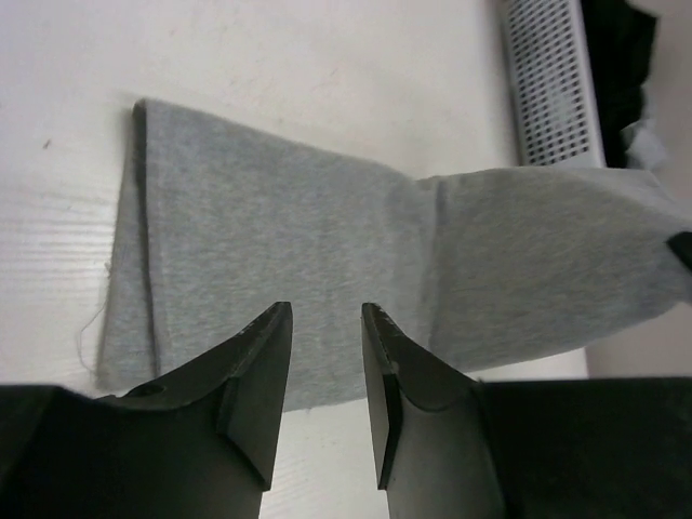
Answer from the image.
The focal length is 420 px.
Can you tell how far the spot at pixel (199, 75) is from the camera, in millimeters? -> ~263 millimeters
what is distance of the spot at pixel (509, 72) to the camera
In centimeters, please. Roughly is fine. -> ~60 centimeters
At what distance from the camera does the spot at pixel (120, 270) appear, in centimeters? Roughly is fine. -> ~22 centimeters
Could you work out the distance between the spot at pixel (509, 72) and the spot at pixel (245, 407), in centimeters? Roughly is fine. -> ~65 centimeters
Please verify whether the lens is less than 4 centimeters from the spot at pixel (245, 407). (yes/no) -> No
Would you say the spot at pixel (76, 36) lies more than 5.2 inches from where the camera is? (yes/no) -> Yes
